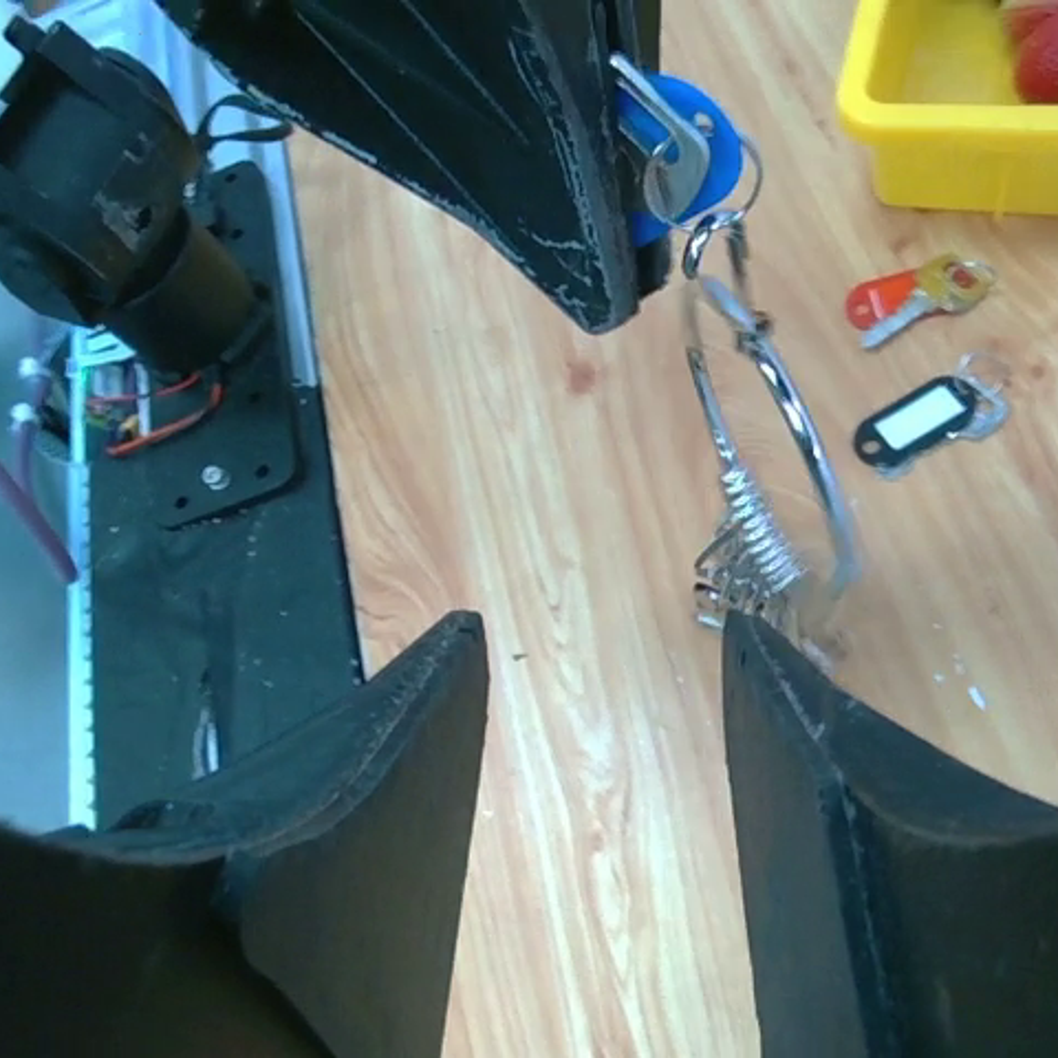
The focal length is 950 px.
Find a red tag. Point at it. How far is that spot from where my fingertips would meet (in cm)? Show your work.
Where the fingertips would meet: pixel (567, 638), depth: about 14.9 cm
Red tag: pixel (878, 296), depth: about 37.5 cm
Ahead = object depth - fingertip depth = 37.5 - 14.9 = 22.6 cm
Right of the fingertips: about 11.4 cm
Down from the fingertips: about -10.8 cm
Distance = sqrt(ahead^2 + right^2 + down^2) = sqrt(22.6^2 + 11.4^2 + (-10.8)^2) = 27.5 cm
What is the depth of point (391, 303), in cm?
44.1
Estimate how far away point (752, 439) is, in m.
0.37
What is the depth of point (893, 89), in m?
0.39
